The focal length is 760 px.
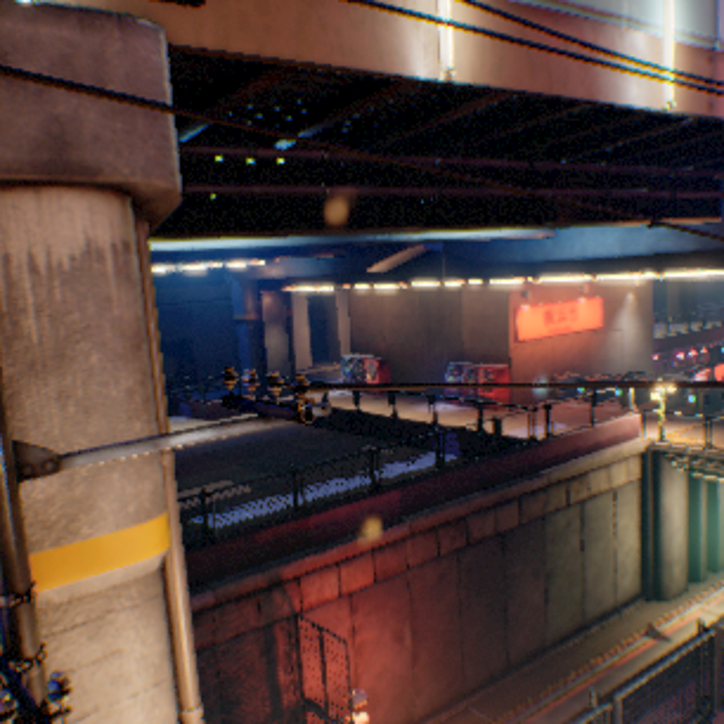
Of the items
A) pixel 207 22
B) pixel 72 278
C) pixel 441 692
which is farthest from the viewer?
pixel 441 692

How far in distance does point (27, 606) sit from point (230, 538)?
13768 millimetres

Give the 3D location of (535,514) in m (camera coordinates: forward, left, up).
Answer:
(24.42, -5.61, -4.99)

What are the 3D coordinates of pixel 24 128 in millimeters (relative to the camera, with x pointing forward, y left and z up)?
(5661, 2501, 1713)

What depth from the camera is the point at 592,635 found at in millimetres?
26254

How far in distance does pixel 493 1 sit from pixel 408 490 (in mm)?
13904

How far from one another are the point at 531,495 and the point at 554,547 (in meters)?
2.43

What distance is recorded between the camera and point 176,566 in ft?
23.6

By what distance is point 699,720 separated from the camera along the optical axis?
960 cm

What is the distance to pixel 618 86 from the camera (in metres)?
11.7

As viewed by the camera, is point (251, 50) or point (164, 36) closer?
point (164, 36)

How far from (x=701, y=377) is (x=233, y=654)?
47089 millimetres

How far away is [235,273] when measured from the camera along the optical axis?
140ft

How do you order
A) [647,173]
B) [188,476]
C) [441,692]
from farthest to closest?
[188,476] → [441,692] → [647,173]

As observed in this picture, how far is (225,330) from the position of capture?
54102mm

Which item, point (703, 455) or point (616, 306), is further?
point (616, 306)

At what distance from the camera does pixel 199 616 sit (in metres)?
17.0

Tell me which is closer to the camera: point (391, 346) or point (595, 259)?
point (595, 259)

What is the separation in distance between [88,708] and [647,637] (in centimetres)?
2396

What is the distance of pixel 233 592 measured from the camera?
17298 mm

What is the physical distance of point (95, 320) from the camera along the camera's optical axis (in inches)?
241

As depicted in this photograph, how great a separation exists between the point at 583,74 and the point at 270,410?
843cm

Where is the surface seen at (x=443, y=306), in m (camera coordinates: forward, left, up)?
(38.62, -4.10, 2.75)
